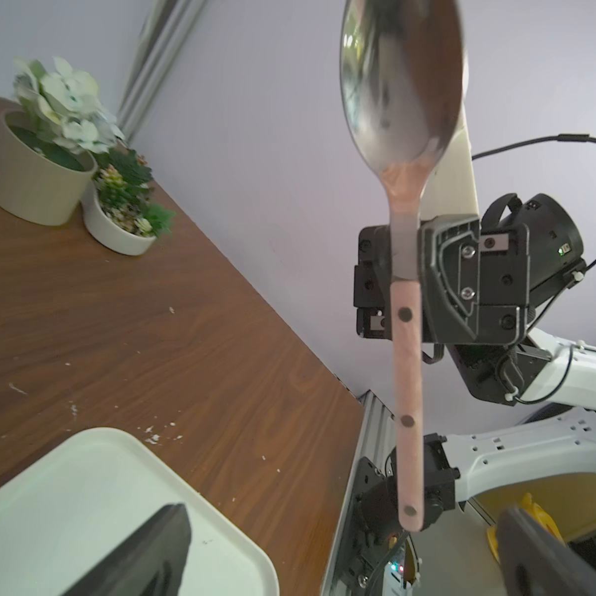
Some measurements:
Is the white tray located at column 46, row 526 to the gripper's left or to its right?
Looks like left.
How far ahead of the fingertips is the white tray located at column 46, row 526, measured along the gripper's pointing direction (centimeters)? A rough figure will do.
Looks like 9 centimeters.
